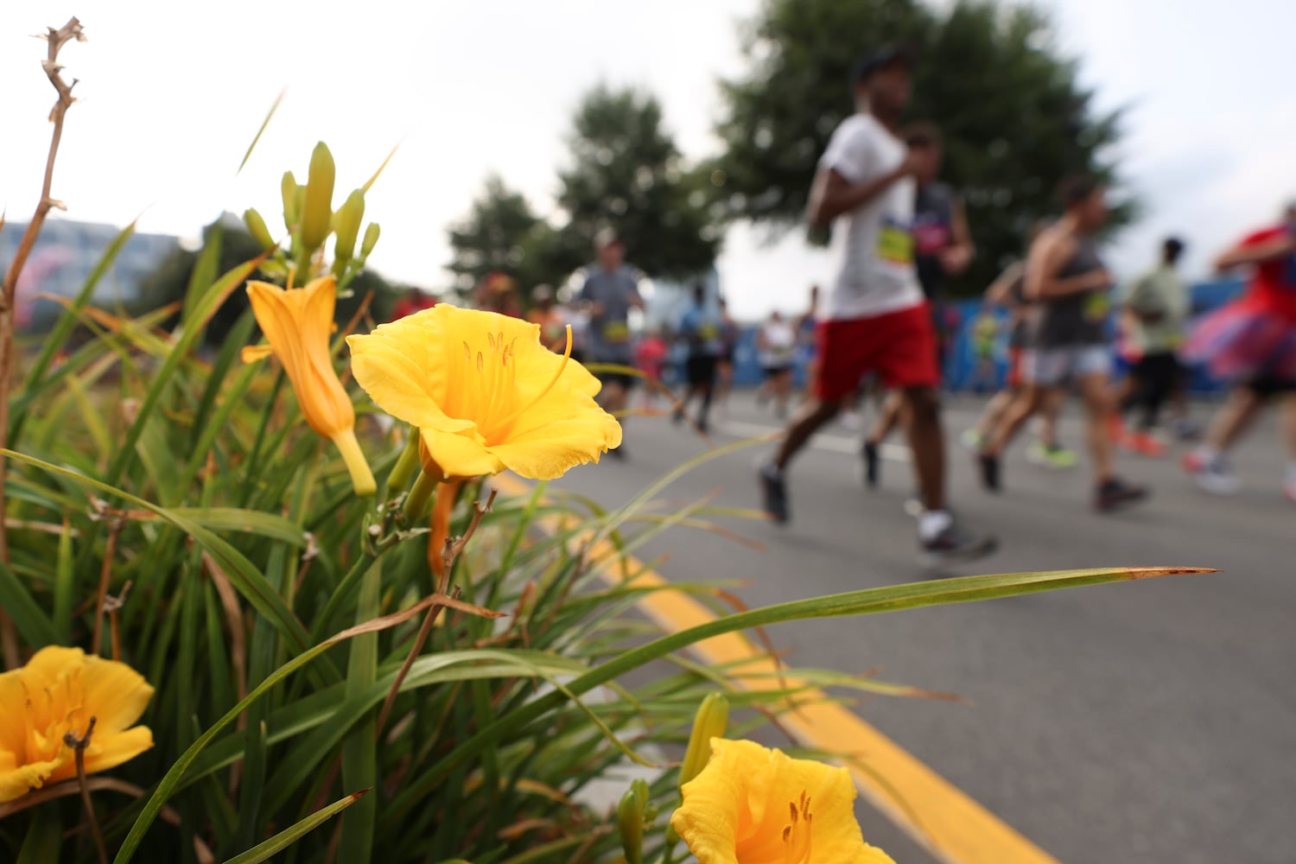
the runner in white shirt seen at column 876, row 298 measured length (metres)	1.6
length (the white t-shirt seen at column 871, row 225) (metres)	0.7
